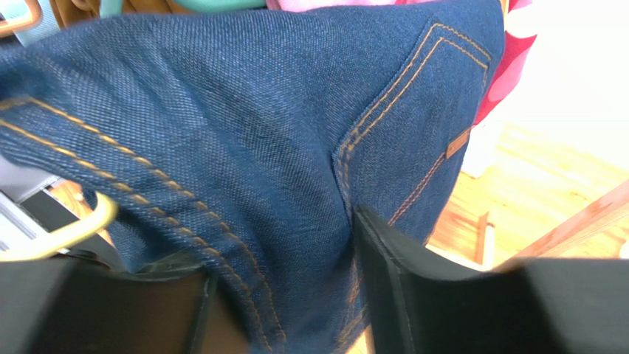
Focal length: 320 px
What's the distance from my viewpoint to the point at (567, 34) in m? 0.583 m.
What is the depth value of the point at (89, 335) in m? 0.037 m.
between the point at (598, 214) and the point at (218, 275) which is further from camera The point at (598, 214).
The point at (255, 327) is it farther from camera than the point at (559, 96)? Nope.
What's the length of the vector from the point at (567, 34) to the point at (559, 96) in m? 0.127 m.
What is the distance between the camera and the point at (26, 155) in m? 0.070 m.
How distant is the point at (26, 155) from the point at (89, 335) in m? 0.055 m.
